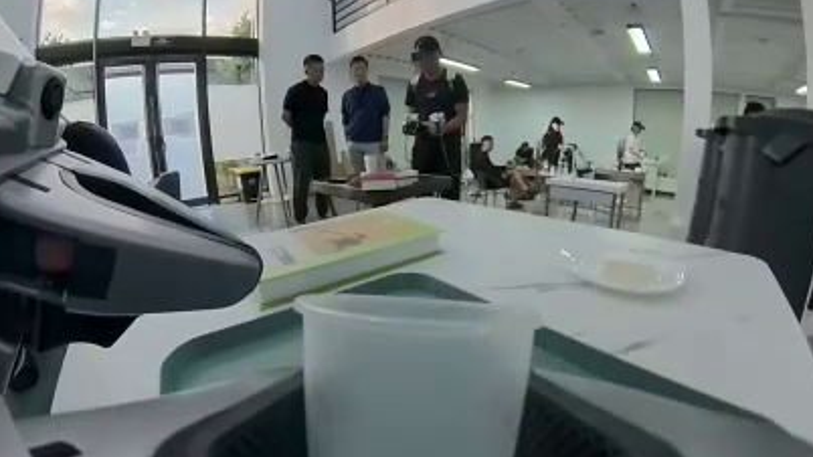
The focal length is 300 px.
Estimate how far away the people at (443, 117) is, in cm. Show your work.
Actual size ≈ 39.7 cm
Edge pixels: (410, 114), (466, 120)
Apparent size = √((466 − 410)² + (120 − 114)²) = 56 px
Distance = focal length × actual size ÷ apparent size = 300 × 39.7 ÷ 56 = 212.7 cm
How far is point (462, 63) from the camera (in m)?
5.160
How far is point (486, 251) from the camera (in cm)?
41.1
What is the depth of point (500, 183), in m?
4.834
